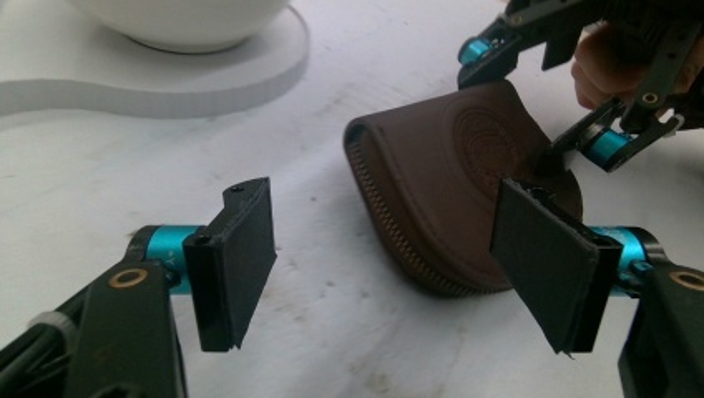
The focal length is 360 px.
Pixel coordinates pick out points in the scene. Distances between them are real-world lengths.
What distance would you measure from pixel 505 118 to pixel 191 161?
15.1 cm

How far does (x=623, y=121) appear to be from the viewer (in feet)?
0.52

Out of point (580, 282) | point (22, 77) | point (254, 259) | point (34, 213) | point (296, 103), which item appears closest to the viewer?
point (580, 282)

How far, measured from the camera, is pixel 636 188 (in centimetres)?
24.0

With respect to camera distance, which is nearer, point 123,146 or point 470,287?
point 470,287

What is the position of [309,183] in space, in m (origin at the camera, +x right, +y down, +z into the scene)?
(-0.021, -0.008, 0.175)

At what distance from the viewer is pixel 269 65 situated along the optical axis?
0.21 meters

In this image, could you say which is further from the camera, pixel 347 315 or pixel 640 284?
pixel 347 315

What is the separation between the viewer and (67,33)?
0.19m

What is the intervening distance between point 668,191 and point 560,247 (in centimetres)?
24.5

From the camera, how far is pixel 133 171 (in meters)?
0.16

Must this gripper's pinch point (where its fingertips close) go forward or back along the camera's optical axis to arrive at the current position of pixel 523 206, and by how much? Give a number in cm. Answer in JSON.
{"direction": "back", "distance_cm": 2.4}

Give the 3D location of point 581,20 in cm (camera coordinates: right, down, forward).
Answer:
(11.9, -9.3, 18.6)

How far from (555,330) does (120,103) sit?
198mm

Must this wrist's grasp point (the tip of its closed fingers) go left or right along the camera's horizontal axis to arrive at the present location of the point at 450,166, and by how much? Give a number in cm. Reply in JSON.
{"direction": "right", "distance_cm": 3.0}

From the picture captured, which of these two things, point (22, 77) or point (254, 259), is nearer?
point (254, 259)

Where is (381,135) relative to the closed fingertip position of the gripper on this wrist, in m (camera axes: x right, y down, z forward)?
(0.001, -0.032, 0.024)

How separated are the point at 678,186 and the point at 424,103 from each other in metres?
0.23

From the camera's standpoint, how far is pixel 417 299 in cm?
14.6

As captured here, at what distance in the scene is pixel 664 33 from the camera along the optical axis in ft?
0.54

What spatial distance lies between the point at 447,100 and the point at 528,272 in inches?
3.83

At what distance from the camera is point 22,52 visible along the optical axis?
0.559ft

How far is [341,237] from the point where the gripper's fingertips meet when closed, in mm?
47

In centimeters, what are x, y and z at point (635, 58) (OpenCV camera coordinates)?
(15.1, -7.5, 19.1)

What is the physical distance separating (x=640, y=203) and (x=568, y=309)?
0.21m

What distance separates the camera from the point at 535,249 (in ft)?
0.28

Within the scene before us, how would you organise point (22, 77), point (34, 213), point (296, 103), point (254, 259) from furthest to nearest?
point (296, 103)
point (22, 77)
point (34, 213)
point (254, 259)
